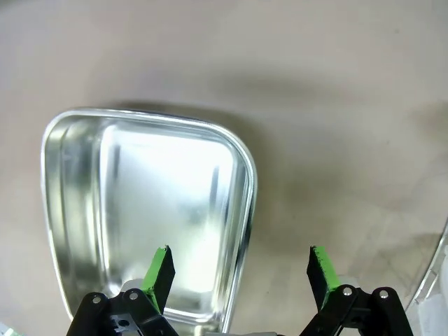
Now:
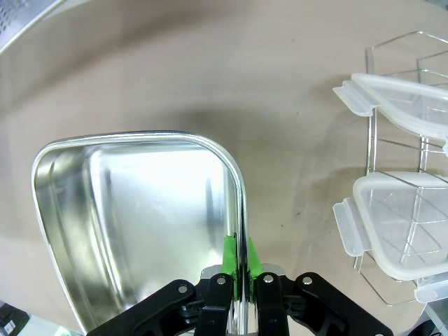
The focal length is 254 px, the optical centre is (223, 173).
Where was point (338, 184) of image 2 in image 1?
[406, 253]
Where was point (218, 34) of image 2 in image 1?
out of view
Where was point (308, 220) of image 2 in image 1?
hidden
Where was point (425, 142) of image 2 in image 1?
out of view
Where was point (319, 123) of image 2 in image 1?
[411, 164]
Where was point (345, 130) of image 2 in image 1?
[436, 181]
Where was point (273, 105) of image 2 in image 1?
[357, 120]
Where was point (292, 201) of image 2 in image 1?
[343, 270]
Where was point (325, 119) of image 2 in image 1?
[419, 160]
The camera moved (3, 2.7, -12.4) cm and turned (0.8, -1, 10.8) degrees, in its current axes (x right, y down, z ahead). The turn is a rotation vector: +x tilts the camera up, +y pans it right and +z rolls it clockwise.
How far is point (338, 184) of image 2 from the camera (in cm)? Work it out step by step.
In image 1: (406, 253)
Lens distortion: too large to triangulate
Estimated depth: about 29.2 cm
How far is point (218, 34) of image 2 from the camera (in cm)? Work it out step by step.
In image 1: out of view, so can't triangulate
Estimated depth: about 26.3 cm
